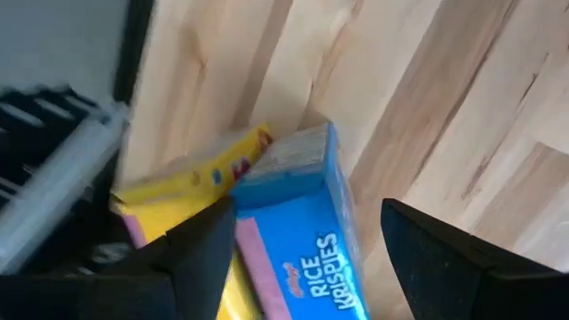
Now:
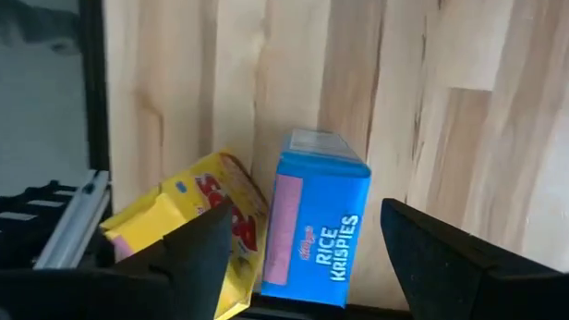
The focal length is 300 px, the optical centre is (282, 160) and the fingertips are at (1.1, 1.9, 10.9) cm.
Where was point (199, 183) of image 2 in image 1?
[234, 171]
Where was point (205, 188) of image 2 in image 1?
[238, 175]
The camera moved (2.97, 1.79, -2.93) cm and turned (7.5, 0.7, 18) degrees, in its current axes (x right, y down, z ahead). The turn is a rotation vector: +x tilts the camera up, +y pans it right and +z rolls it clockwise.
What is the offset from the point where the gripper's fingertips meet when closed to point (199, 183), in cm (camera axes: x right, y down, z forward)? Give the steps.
Match in image 1: (234, 171)
Lens distortion: small
Without the rotation = (234, 171) rotated by (-7.5, -0.7, -18) degrees = (242, 225)
Disparity in x = 242 - 199 = 43 px
Pixels from centre = 242 - 282 = -40 px
Depth = (focal length * move right - pixels from centre * move ahead) / disparity = (300 * 2.97 - (-40) * (-2.93)) / 43 = (891 - 117.2) / 43 = 773.8 / 43 = 18.0 cm
Right of the camera = (x - centre x) * depth / focal length = (199 - 282) * 18.0 / 300 = -5.0 cm
Down from the camera = (y - centre y) * depth / focal length = (183 - 160) * 18.0 / 300 = 1.4 cm
From the fingertips = (right, down, depth) - fingertips = (-5.0, 1.4, 18.0) - (1.1, 1.9, 10.9) = (-6.1, -0.5, 7.1) cm
Between the fingers? no
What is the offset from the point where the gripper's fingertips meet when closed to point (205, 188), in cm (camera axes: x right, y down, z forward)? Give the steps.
Match in image 1: (238, 175)
Lens distortion: small
Without the rotation = (238, 175) rotated by (-7.5, -0.7, -18) degrees = (247, 228)
Disparity in x = 247 - 205 = 42 px
Pixels from centre = 247 - 282 = -35 px
Depth = (focal length * move right - pixels from centre * move ahead) / disparity = (300 * 2.97 - (-35) * (-2.93)) / 42 = (891 - 102.55) / 42 = 788.45 / 42 = 18.8 cm
Right of the camera = (x - centre x) * depth / focal length = (205 - 282) * 18.8 / 300 = -4.8 cm
Down from the camera = (y - centre y) * depth / focal length = (188 - 160) * 18.8 / 300 = 1.8 cm
From the fingertips = (right, down, depth) - fingertips = (-4.8, 1.8, 18.8) - (1.1, 1.9, 10.9) = (-5.9, -0.1, 7.9) cm
Between the fingers? no
